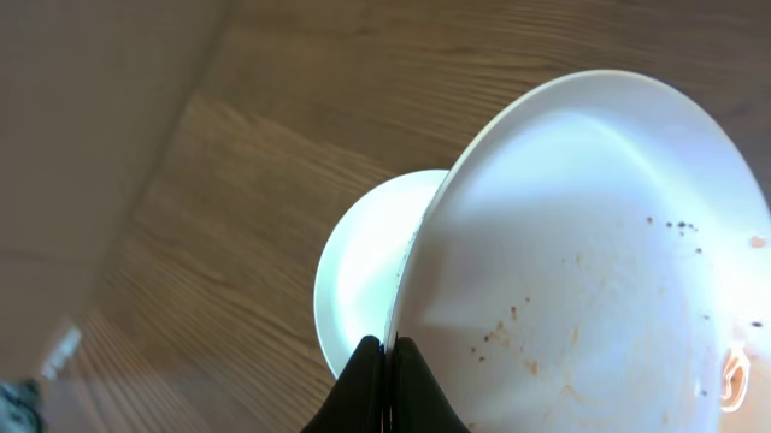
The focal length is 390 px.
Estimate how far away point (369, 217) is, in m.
0.318
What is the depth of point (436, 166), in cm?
31.9
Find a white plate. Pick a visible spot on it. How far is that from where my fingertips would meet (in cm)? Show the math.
Where the fingertips would meet: pixel (382, 356), depth: about 9.5 cm
White plate: pixel (365, 248), depth: about 31.7 cm
Ahead = object depth - fingertip depth = 31.7 - 9.5 = 22.2 cm
Right of the fingertips: about -1.6 cm
Down from the fingertips: about -0.9 cm
Distance = sqrt(ahead^2 + right^2 + down^2) = sqrt(22.2^2 + (-1.6)^2 + (-0.9)^2) = 22.3 cm
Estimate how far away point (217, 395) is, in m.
0.358
